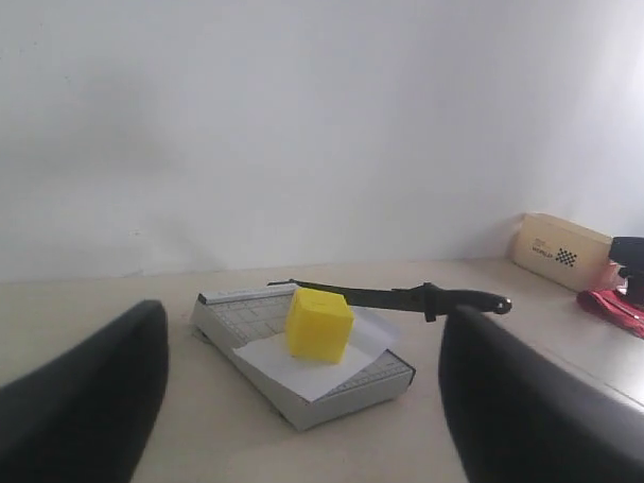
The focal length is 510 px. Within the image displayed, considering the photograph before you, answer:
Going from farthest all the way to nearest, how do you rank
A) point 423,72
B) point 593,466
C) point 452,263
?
point 452,263 → point 423,72 → point 593,466

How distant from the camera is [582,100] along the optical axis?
1384 mm

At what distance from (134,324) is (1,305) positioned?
0.594m

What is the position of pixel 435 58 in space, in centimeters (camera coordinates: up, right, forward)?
(34.1, 21.2, 95.3)

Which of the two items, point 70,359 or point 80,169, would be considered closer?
point 70,359

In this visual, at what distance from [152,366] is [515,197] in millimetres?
1385

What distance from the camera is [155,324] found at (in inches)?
4.22

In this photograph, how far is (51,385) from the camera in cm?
7.7

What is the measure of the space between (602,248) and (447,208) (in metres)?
0.425

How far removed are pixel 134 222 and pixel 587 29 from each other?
1.156 meters

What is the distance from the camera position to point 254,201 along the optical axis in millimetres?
824

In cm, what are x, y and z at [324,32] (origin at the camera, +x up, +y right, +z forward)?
(31.9, 0.3, 77.1)

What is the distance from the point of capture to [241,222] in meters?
0.825

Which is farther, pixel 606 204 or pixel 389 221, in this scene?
pixel 606 204

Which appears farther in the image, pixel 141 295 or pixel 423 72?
pixel 423 72

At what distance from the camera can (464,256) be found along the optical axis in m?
1.325

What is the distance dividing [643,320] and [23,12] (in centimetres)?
133.8

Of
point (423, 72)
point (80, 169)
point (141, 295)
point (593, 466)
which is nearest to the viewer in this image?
point (593, 466)

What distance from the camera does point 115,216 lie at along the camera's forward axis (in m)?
0.684

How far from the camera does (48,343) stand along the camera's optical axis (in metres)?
0.547

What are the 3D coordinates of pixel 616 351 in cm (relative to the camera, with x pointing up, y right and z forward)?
(-20.7, 55.5, 99.7)

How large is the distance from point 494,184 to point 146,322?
127.2 cm

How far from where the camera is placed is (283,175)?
0.840 meters
